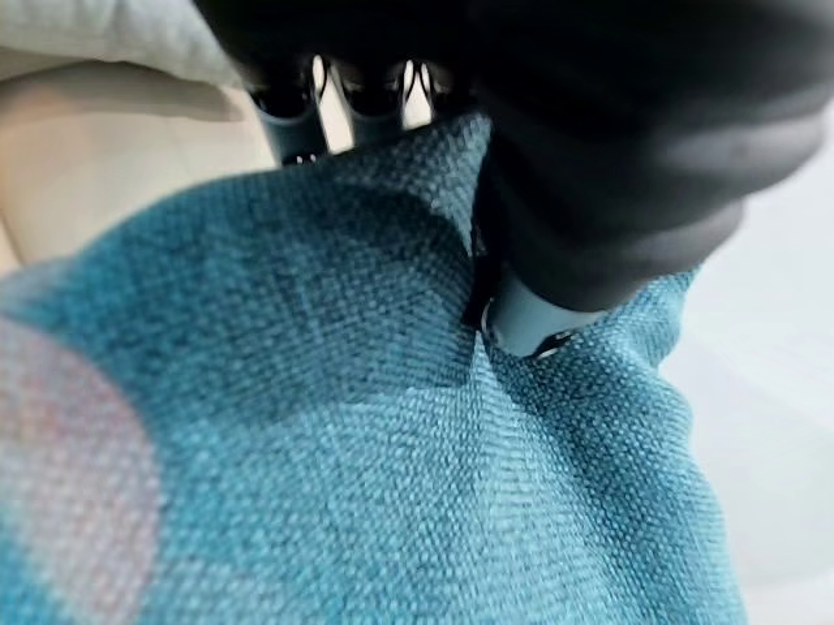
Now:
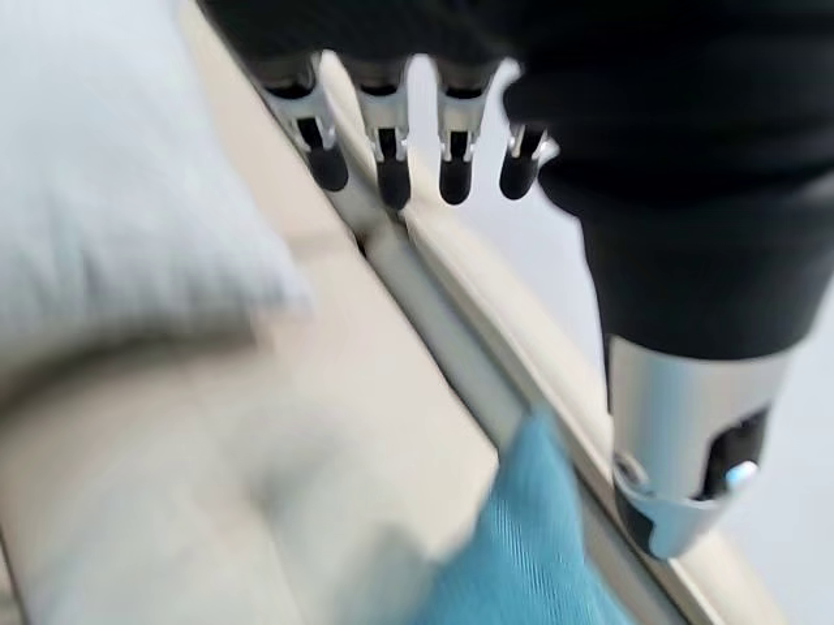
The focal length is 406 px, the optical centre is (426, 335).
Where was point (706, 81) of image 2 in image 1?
on the gripper
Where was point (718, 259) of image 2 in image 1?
on the gripper
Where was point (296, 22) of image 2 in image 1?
on the gripper
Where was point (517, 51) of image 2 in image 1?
on the gripper
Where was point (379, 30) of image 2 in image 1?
on the gripper
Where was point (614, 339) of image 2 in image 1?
on the gripper
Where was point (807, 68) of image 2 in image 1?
on the gripper
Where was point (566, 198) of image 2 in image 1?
on the gripper
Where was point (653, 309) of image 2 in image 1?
on the gripper
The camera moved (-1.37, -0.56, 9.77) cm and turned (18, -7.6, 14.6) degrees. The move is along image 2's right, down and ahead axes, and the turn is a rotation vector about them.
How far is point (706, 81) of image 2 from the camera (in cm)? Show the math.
Same point in image 1: it moves with the camera, so can't triangulate
Depth by eye ≈ 3.8 cm
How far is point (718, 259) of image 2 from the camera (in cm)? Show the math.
Same point in image 1: it moves with the camera, so can't triangulate
Depth by eye ≈ 4.8 cm
